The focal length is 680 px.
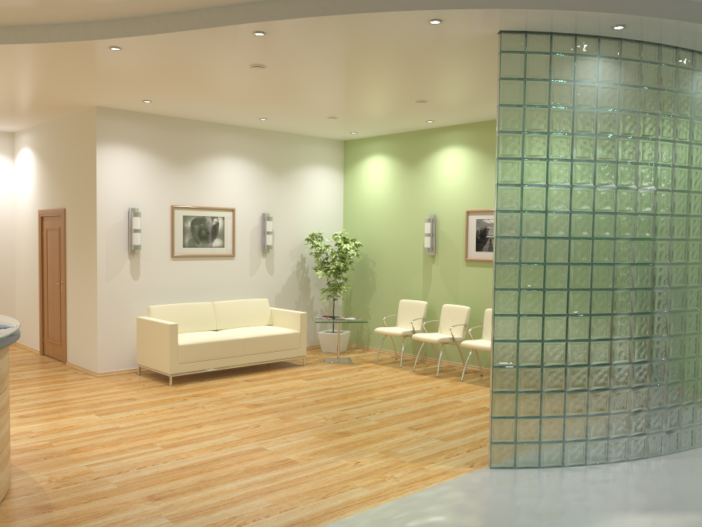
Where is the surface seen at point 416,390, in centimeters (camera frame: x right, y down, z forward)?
(76, 149, 799)

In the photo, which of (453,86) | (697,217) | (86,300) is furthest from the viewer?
(86,300)

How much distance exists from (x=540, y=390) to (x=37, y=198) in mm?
7912

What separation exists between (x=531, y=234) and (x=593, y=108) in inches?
42.7

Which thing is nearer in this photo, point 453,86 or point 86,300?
point 453,86

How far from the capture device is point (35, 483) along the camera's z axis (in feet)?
16.0

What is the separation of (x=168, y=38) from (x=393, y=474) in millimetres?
3835

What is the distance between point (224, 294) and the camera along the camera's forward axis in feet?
32.0

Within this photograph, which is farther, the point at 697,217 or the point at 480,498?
the point at 697,217

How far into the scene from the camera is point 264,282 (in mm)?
10213

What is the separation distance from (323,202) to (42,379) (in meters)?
4.86

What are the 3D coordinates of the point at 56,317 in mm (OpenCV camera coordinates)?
(-4123, 757, 9559)

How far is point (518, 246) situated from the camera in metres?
5.25

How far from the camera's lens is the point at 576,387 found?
5.37 meters

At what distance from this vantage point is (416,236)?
1006 cm

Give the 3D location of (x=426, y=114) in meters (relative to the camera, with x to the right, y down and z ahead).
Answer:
(0.95, -1.89, 8.71)

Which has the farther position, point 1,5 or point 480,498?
point 1,5

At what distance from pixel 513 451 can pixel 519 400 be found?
15.9 inches

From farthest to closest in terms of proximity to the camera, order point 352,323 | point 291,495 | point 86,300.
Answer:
point 352,323 → point 86,300 → point 291,495

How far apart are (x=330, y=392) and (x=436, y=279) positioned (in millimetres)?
2727

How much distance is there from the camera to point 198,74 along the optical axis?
6684 mm

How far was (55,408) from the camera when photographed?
6959 millimetres

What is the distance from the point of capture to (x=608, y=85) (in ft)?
17.5
